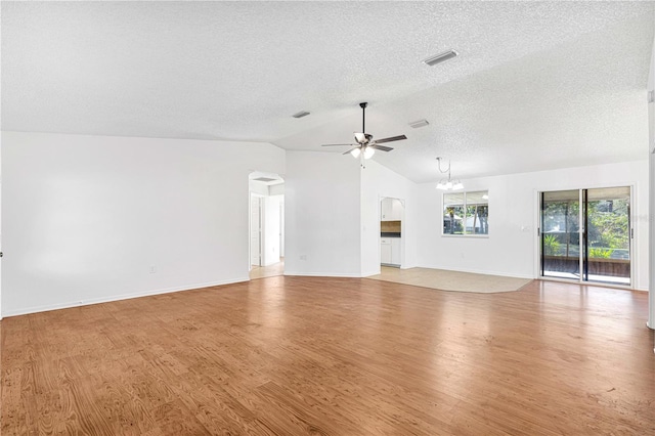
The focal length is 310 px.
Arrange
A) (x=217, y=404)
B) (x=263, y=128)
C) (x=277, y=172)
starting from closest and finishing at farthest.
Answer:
(x=217, y=404), (x=263, y=128), (x=277, y=172)

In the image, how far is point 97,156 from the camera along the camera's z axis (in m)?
5.06

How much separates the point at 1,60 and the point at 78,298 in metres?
3.56

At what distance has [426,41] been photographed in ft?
9.41

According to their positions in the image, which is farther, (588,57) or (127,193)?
(127,193)

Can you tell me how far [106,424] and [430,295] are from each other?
188 inches

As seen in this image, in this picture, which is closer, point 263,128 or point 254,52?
point 254,52

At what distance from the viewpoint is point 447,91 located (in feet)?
13.9

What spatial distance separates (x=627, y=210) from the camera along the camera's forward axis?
6.10 meters

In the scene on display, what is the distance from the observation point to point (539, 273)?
7039mm

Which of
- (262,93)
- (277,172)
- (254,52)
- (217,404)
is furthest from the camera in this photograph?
(277,172)

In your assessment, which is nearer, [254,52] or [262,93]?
[254,52]

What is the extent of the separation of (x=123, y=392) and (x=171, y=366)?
1.44 feet

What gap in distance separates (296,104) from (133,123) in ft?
8.18

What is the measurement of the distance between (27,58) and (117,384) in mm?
2905

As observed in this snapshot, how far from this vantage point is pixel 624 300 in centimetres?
510

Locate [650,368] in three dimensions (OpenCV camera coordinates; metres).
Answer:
(2.78, 1.30, 2.66)

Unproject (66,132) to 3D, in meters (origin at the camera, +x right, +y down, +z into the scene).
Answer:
(-4.02, -1.31, 4.75)

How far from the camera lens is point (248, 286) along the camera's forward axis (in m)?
6.23

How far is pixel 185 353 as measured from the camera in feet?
9.82

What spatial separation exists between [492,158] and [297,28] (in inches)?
218

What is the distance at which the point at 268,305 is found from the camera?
478 centimetres

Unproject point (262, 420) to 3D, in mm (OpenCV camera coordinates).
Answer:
(-412, 1281, 1960)
